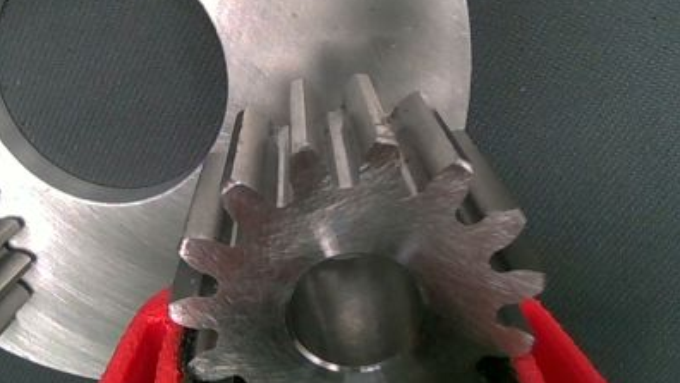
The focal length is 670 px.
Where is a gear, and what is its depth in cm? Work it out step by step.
Pixel: (352, 310)
Edges: (234, 377), (465, 156)
Apparent size = sqrt((465 - 234)^2 + (377 - 156)^2) = 320 px
Physical size ≈ 3.7 cm
Depth = focal length * physical size / apparent size = 670 * 3.7 / 320 = 7.7 cm
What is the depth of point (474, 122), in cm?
12.7
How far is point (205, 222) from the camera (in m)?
0.074
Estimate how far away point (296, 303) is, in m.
0.075
